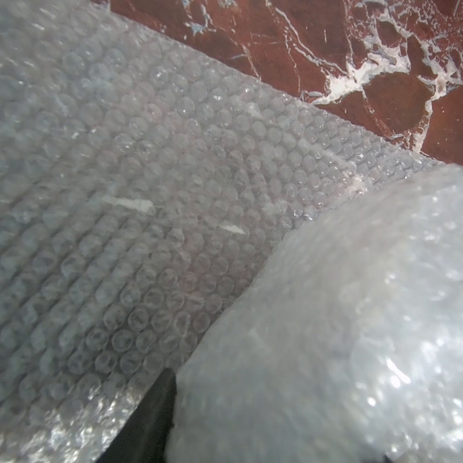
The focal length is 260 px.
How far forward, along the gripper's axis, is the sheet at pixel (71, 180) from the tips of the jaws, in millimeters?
About 50 millimeters along the axis.
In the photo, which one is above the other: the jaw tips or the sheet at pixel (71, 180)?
In the photo, the sheet at pixel (71, 180) is above the jaw tips.
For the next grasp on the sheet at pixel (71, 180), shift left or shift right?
For the sheet at pixel (71, 180), it's left.
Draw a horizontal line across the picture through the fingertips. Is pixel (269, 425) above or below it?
In the picture, pixel (269, 425) is below the fingertips.
